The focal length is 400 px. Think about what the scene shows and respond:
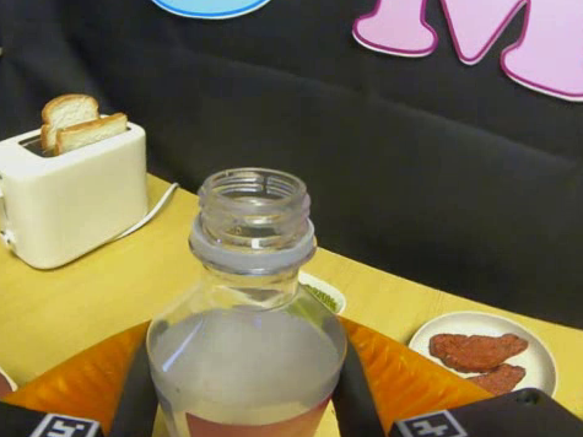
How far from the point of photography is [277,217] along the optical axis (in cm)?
9.8

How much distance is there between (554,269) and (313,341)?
0.556 m

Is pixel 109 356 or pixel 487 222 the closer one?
pixel 109 356

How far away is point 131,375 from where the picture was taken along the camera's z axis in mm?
107

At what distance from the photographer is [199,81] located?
2.005 ft

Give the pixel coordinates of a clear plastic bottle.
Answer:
(248, 344)

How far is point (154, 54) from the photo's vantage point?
625 millimetres

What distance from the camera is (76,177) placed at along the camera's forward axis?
43.2cm

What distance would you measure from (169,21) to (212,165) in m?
0.299

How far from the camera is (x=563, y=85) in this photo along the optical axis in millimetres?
399

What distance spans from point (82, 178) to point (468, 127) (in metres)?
0.494

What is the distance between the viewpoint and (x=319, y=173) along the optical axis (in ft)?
1.966

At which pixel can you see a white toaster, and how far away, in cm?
(65,197), 42.9 cm

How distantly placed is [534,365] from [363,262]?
0.330m

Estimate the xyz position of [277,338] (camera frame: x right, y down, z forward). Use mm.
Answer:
(-3, 39, 110)

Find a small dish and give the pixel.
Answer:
(324,295)

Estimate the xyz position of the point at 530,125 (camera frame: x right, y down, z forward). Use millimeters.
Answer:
(313, -123, 442)

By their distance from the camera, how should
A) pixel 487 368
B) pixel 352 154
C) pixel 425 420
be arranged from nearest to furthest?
pixel 425 420 → pixel 487 368 → pixel 352 154

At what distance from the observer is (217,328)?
0.357 ft

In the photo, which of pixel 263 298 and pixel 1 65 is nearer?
pixel 263 298

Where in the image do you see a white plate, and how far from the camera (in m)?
(536, 360), 0.389 m
